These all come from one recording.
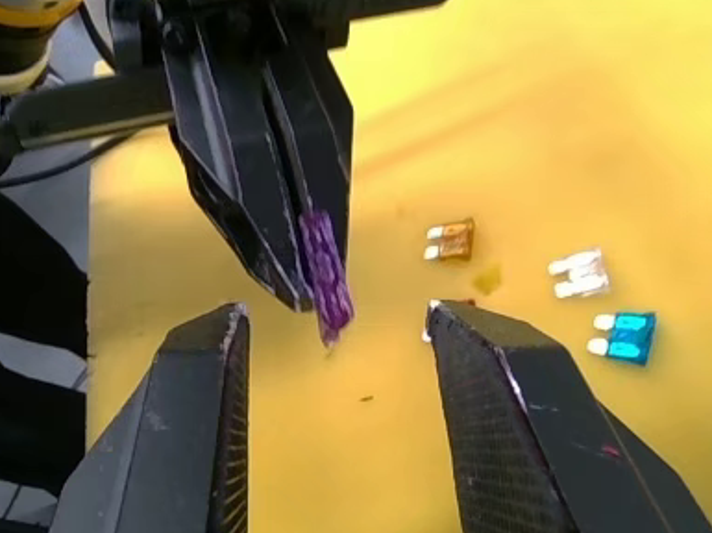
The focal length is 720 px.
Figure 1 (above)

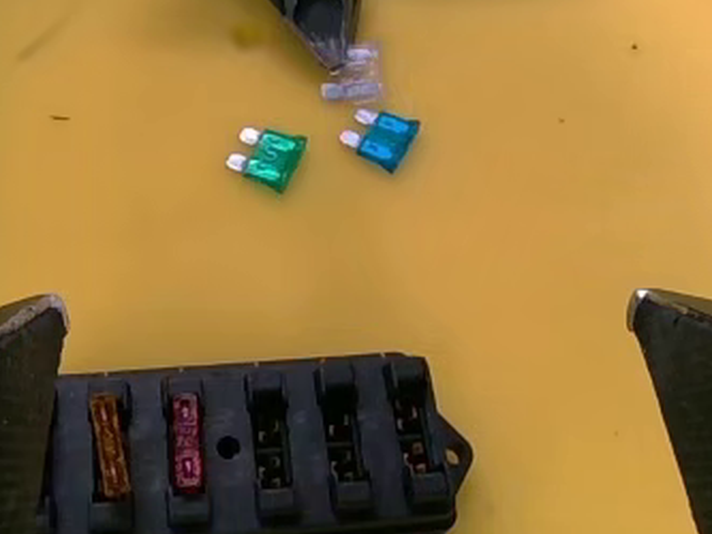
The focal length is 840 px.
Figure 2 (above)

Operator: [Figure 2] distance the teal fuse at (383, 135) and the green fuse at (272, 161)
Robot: 0.033 m
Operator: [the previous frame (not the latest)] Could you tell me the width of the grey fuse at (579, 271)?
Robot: 0.018 m
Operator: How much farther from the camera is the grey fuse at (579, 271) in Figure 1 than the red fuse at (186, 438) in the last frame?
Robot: 0.090 m
